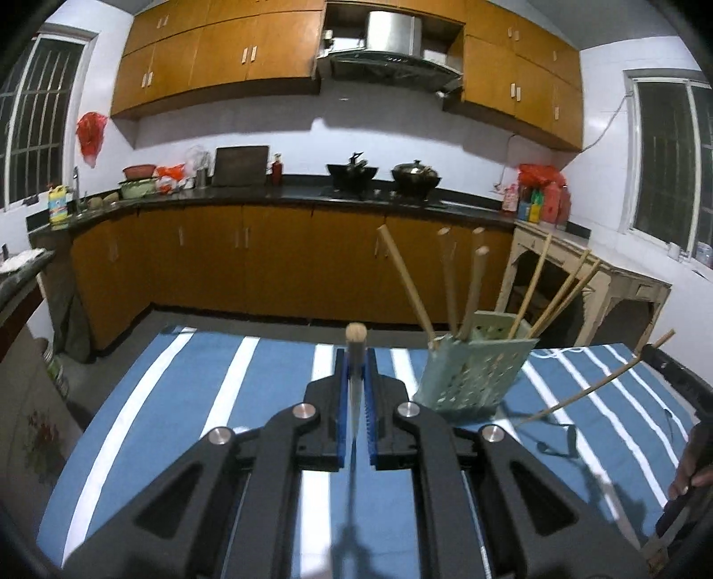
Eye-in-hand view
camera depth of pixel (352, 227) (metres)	1.39
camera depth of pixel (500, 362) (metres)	0.29
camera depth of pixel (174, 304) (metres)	1.54
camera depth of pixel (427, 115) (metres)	1.62
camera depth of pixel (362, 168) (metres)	1.40
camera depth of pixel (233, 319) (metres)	1.61
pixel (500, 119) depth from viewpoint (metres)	1.44
